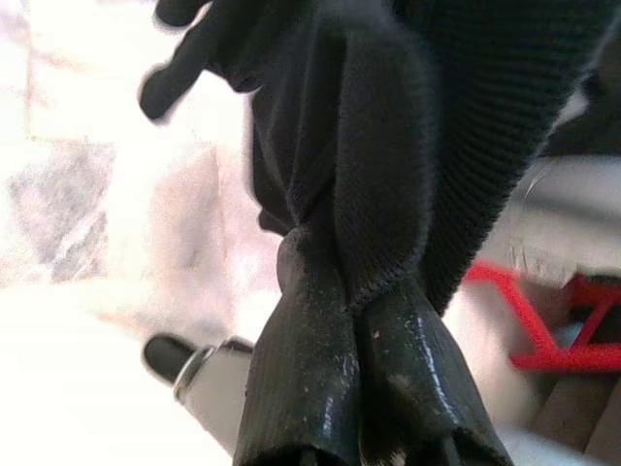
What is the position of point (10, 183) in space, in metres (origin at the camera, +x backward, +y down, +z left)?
(-0.632, -0.088, 0.495)

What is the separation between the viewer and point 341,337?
0.189 ft

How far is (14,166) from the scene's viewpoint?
63.9 cm

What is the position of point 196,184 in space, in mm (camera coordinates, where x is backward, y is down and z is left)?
(-746, -98, 220)

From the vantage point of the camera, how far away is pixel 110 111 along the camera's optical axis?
718 millimetres

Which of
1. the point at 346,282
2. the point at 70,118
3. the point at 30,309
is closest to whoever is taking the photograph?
the point at 346,282

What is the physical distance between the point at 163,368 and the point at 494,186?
2.162 feet

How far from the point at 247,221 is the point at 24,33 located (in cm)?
52.1

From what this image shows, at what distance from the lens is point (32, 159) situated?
2.139 ft

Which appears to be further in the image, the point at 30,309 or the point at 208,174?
the point at 208,174

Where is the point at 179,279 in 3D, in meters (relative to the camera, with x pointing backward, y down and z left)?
(-0.699, 0.077, 0.236)

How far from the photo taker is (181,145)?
75.3 centimetres

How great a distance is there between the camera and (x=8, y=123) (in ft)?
2.13

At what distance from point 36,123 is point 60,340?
37.3 centimetres

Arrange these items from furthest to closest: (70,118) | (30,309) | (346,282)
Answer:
(70,118), (30,309), (346,282)

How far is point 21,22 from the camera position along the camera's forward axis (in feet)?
2.27

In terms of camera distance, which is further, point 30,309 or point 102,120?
point 102,120

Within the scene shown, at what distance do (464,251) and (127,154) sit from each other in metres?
0.75

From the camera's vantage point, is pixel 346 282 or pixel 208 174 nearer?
pixel 346 282

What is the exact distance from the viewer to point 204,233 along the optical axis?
0.73 m

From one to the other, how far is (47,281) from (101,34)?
478mm

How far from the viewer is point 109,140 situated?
705 mm

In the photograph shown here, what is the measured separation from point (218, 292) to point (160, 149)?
0.958 ft
